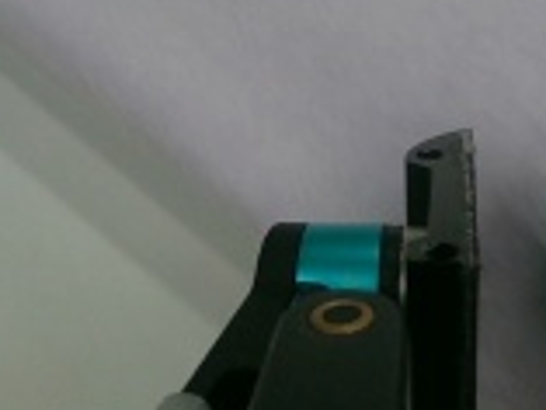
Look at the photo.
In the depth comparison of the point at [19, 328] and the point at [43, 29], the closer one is the point at [19, 328].
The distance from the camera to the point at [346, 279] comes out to 0.080 m.
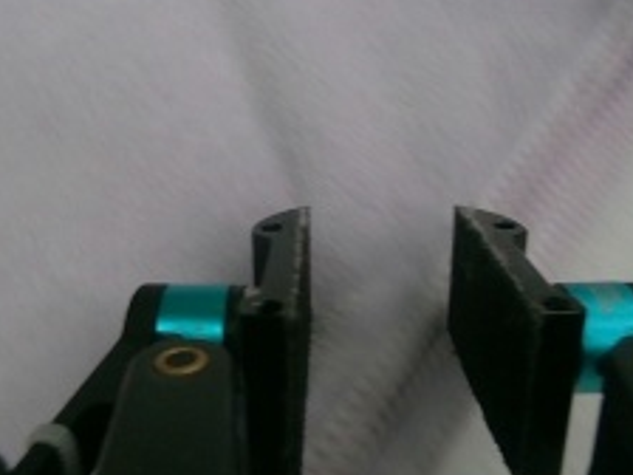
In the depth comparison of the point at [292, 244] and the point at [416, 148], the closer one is the point at [292, 244].
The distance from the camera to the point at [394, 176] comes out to 0.148 m.
